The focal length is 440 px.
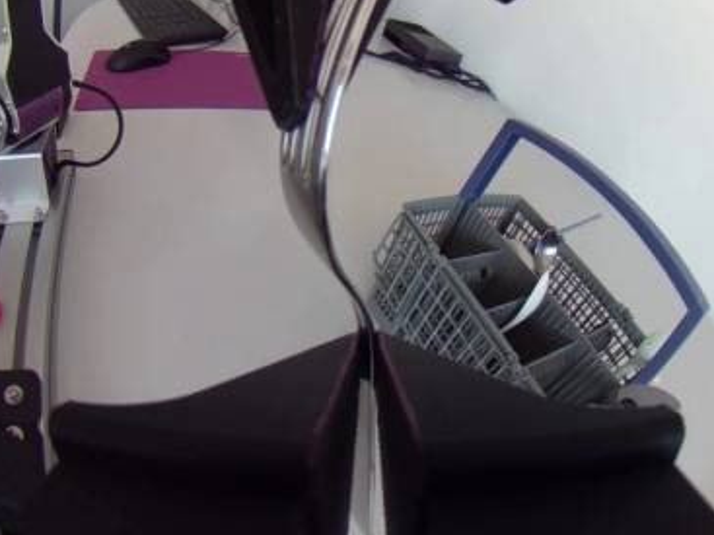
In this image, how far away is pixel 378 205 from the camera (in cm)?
54.5

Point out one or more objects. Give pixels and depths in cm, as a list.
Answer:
- basket [440, 296]: 31.6 cm

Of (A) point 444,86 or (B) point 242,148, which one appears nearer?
(B) point 242,148

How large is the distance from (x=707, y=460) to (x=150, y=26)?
47.38 inches

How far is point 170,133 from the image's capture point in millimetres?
535

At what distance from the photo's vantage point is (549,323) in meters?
0.320

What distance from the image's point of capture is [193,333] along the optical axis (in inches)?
13.71

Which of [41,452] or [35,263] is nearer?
[41,452]

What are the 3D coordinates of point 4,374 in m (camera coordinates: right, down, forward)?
(-0.234, 0.078, 0.219)

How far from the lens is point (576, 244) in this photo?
0.622 metres

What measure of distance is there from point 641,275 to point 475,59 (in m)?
0.731

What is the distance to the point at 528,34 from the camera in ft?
2.888

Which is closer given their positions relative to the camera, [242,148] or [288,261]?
[288,261]

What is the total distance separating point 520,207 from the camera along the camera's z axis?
0.413m

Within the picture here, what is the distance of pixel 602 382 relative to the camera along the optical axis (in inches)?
11.07

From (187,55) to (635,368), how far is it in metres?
0.840

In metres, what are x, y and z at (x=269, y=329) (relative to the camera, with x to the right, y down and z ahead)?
(-0.075, 0.054, 0.374)

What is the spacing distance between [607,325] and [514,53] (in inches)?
33.32
